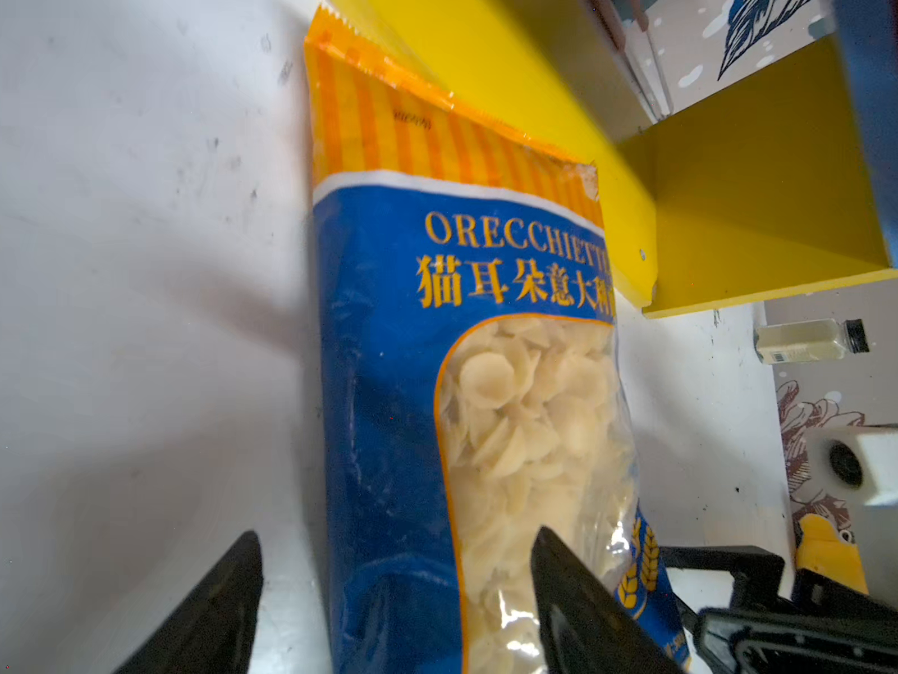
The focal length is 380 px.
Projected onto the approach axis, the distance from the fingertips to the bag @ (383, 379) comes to 0.033 m.
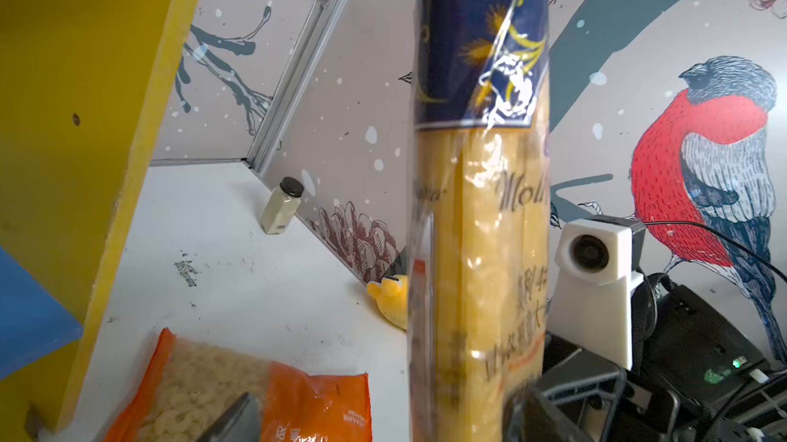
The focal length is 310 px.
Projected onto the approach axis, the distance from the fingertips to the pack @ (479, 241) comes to 0.017 m.
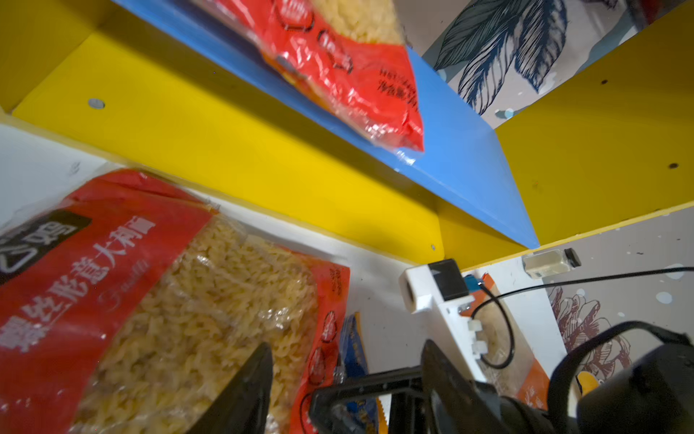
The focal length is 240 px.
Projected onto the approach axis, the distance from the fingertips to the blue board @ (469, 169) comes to 0.192 m.
